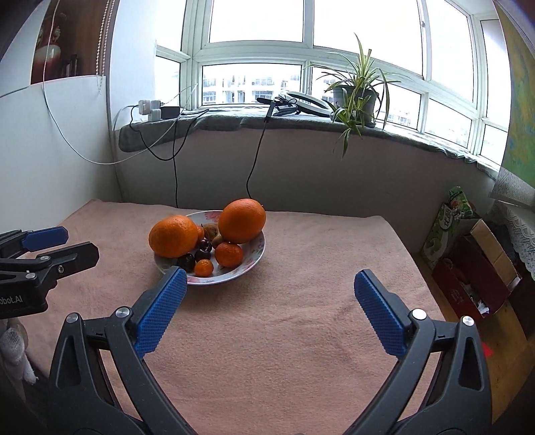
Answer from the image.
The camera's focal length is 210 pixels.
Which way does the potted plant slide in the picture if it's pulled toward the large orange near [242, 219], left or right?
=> Left.
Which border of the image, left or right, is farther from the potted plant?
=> Left.
